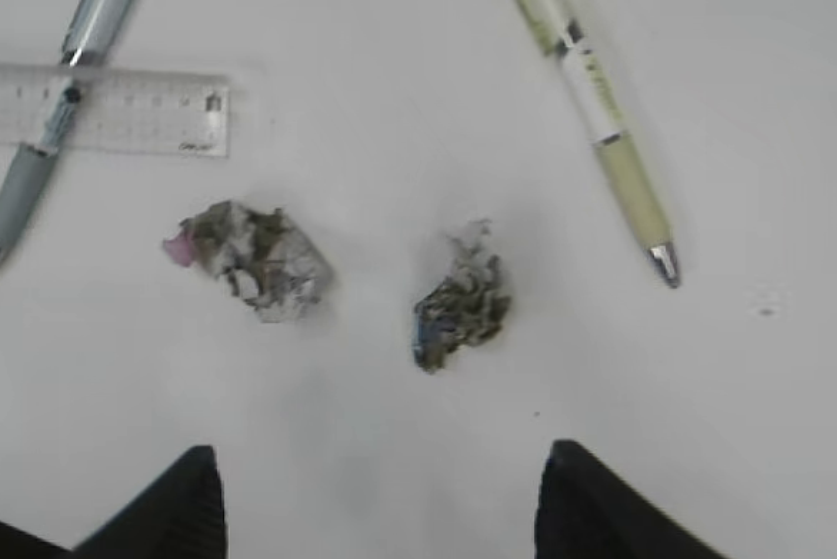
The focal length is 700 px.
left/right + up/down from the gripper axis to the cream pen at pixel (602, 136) 7.7 cm right / 3.1 cm up.
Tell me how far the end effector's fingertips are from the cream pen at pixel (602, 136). 15.9 cm.
